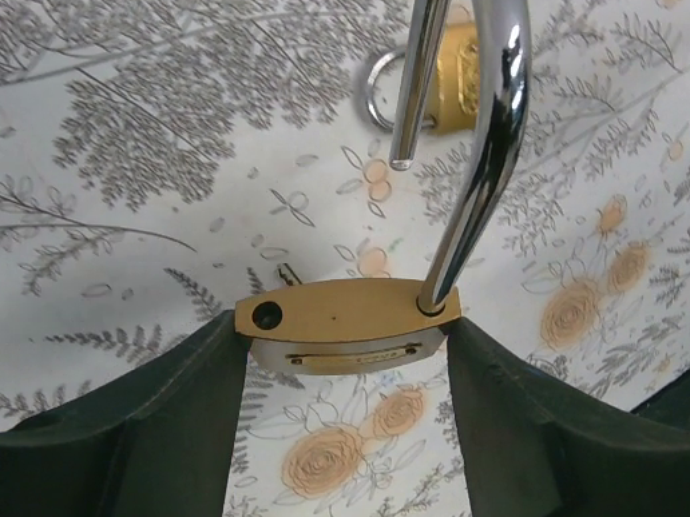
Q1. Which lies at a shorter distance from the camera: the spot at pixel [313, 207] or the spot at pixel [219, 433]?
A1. The spot at pixel [219, 433].

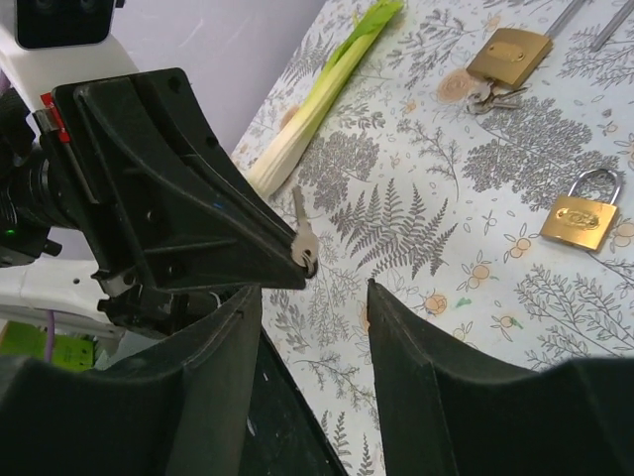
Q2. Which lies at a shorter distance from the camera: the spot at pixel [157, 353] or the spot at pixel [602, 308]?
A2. The spot at pixel [157, 353].

